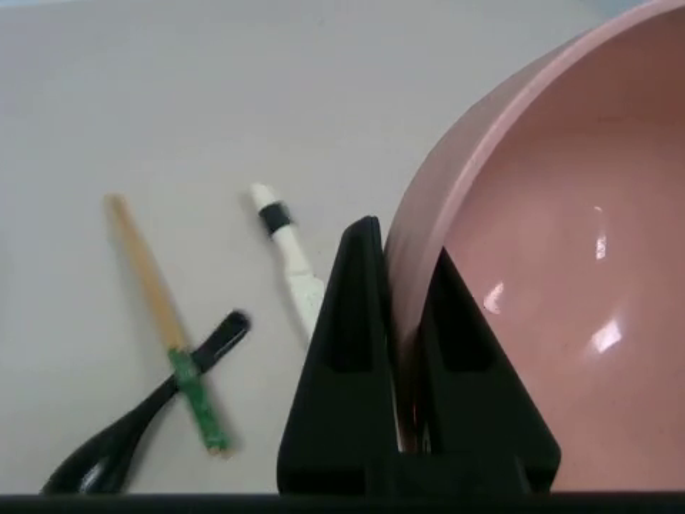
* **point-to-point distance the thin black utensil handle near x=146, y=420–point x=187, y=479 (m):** 0.043
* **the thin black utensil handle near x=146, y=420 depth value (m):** 0.272
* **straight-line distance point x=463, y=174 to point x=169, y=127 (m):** 0.439
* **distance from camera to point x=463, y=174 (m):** 0.083
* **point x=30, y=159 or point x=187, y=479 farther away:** point x=30, y=159
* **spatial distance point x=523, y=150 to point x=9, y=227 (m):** 0.392
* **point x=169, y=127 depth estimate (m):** 0.462
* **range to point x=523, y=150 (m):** 0.136
